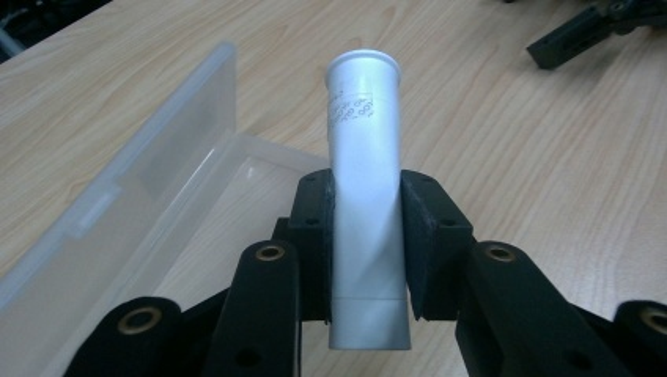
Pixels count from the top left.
In the real world, the longest dimension of the white tube is about 9 centimetres.
From the image, the width of the white tube is estimated at 2 centimetres.
